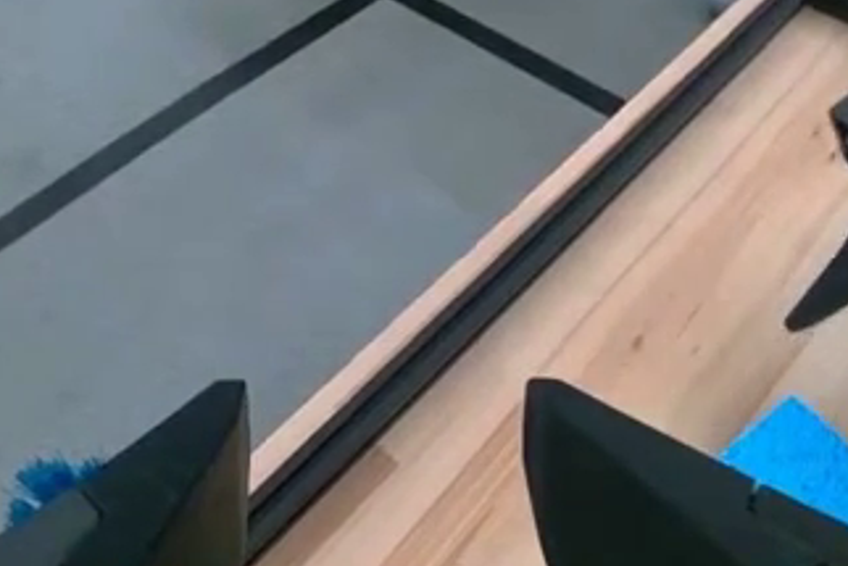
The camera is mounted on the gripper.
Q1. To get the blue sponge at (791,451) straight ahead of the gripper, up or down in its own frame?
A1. down

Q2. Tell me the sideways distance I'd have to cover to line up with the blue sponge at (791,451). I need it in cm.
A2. right by 21.6 centimetres

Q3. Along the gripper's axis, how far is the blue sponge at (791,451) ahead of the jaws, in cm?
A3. 25.5 centimetres

